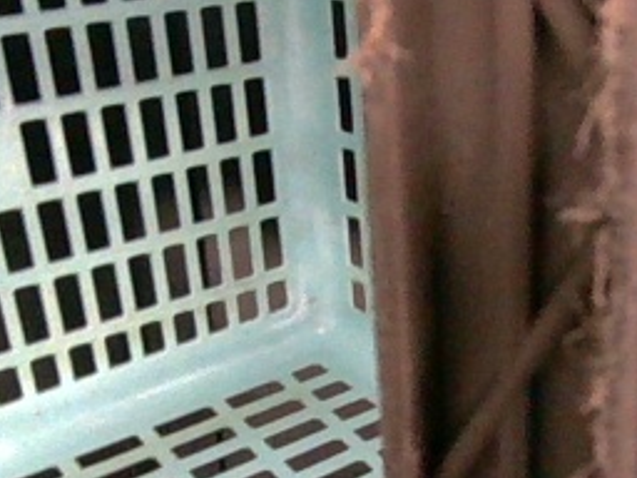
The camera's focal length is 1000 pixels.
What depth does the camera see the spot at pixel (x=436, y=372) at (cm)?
That's 6.9 centimeters.
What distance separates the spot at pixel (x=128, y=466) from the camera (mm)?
I'd say 338 millimeters.
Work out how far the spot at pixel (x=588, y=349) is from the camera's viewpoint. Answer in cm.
6.3 centimeters, roughly.
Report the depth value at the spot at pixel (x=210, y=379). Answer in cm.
Maybe 37.5 centimeters.
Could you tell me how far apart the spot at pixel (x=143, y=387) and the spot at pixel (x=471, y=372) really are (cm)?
31.2 centimeters
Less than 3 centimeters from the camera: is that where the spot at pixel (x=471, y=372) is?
no
